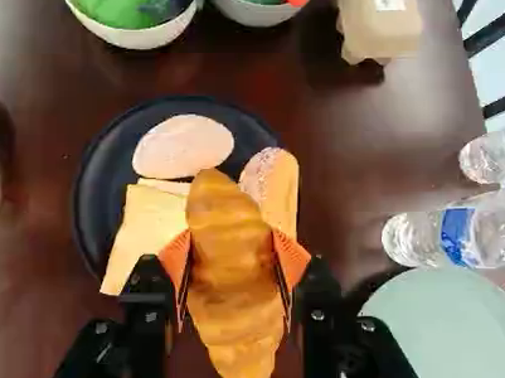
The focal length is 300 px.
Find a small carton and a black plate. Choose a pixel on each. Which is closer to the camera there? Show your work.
Small carton: at (379, 6), depth ≈ 37.8 cm
Black plate: at (96, 192), depth ≈ 33.5 cm
Comparison: 33.5 < 37.8
Closer: black plate
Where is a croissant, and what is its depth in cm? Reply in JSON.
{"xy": [238, 305], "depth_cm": 16.9}
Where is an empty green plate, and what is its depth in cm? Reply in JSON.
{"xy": [460, 373], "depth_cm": 33.6}
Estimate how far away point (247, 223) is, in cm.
18.1
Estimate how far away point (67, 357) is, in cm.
10.8
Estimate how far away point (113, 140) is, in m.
0.350
